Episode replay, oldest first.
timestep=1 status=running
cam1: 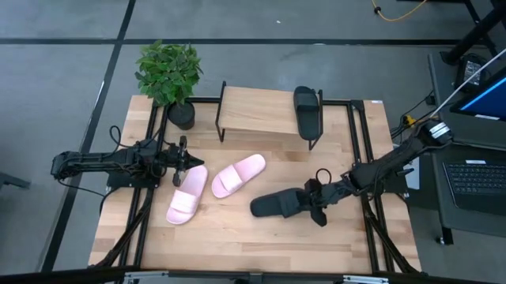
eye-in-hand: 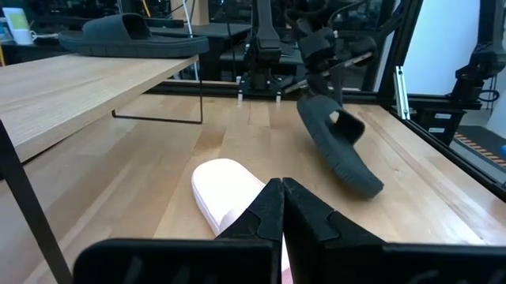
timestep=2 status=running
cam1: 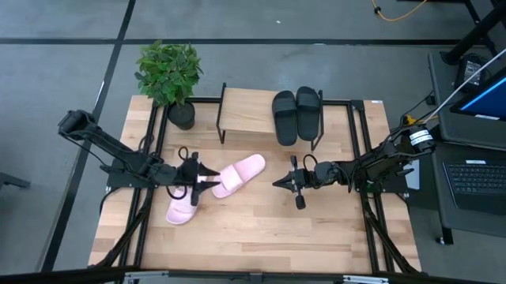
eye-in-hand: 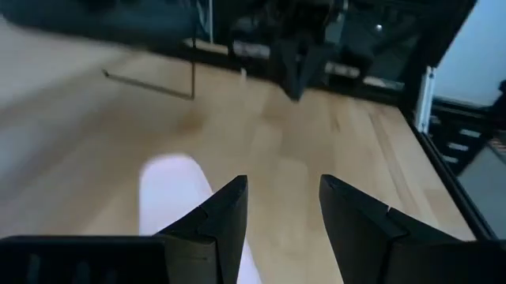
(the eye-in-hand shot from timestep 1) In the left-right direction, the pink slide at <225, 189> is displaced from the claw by 47 mm left.
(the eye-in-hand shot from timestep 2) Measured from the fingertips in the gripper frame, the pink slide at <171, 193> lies 106 mm left, 97 mm down and 157 mm forward.
